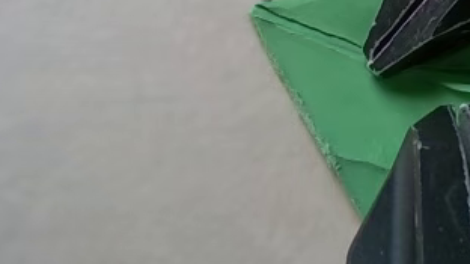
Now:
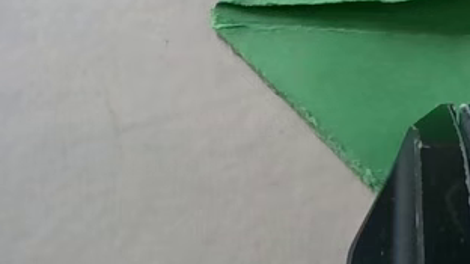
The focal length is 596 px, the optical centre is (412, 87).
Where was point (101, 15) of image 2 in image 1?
[140, 11]
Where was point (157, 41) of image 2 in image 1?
[181, 38]
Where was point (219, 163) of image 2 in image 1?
[217, 137]
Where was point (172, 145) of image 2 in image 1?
[183, 118]
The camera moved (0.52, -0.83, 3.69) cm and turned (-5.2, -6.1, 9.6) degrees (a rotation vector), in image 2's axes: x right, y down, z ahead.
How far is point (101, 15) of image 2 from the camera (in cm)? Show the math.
Match in image 1: (140, 11)
Lens distortion: small
Without the rotation = (140, 11) rotated by (5.2, 6.1, -9.6) degrees = (198, 0)
Disparity in x = 198 − 101 = 97 px
Pixels from centre = 198 − 412 = -214 px
Depth = (focal length × move right − pixels from centre × move ahead) / disparity = (596 × 0.52 − (-214) × 3.69) / 97 = (309.92 − (-789.66)) / 97 = 1099.58 / 97 = 11.3 cm
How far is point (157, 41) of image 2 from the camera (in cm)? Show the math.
Match in image 1: (181, 38)
Lens distortion: small
Without the rotation = (181, 38) rotated by (5.2, 6.1, -9.6) degrees = (240, 19)
Disparity in x = 240 − 157 = 83 px
Pixels from centre = 240 − 412 = -172 px
Depth = (focal length × move right − pixels from centre × move ahead) / disparity = (596 × 0.52 − (-172) × 3.69) / 83 = (309.92 − (-634.68)) / 83 = 944.6 / 83 = 11.4 cm
